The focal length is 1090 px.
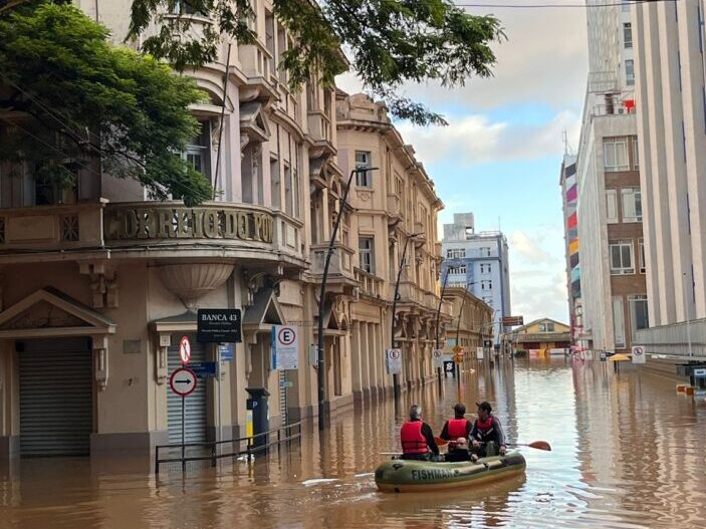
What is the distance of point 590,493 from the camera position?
1906cm

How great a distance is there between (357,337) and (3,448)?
2607cm

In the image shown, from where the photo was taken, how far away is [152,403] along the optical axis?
27.4 metres

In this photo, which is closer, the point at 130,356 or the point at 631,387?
the point at 130,356

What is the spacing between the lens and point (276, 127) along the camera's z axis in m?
34.8

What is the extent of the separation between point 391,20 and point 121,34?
14.0 metres

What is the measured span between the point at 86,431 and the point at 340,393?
19.1 metres

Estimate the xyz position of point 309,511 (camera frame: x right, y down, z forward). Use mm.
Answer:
(-704, 4028, 17887)

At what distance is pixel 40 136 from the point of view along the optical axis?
2720 cm

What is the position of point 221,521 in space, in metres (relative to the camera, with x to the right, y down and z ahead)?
(-2.04, 3.99, 17.05)

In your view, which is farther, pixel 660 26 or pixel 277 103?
pixel 660 26

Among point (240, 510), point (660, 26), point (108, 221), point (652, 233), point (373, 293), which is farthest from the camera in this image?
point (652, 233)

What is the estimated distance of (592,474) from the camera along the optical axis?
71.6 ft

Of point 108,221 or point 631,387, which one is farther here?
point 631,387

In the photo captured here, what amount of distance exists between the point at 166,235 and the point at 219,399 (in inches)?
169

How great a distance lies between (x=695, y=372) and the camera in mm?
45262

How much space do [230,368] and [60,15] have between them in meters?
10.3

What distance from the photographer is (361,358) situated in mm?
52993

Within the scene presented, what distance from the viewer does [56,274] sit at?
2760cm

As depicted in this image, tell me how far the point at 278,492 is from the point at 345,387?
26927 millimetres

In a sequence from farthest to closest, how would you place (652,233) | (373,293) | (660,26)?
(652,233) → (660,26) → (373,293)

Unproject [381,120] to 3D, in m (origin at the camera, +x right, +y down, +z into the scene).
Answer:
(1.45, -7.41, 56.08)

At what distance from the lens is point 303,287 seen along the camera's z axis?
3996cm
